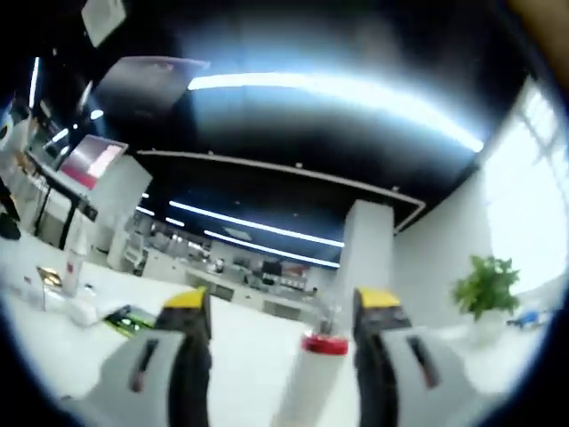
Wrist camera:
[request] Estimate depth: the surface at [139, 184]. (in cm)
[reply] 375.7 cm
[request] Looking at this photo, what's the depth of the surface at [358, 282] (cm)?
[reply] 238.1 cm
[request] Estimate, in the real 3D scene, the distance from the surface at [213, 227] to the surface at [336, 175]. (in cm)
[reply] 389.6 cm
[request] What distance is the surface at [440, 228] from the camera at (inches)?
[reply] 82.1 in
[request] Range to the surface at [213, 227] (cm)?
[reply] 520.0 cm
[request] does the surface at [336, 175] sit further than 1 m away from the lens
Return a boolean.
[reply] true
